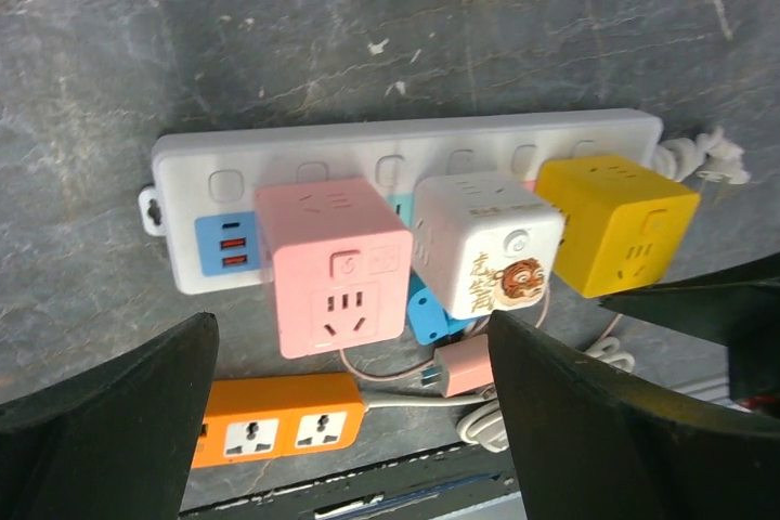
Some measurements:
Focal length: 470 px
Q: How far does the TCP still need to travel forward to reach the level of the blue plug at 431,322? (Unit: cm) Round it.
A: approx. 10 cm
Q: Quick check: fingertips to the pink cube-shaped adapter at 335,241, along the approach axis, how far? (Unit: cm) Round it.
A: approx. 4 cm
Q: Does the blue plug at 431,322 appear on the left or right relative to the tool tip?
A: right
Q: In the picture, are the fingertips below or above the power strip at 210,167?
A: below
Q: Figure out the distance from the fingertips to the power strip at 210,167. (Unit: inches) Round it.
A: approx. 4 in
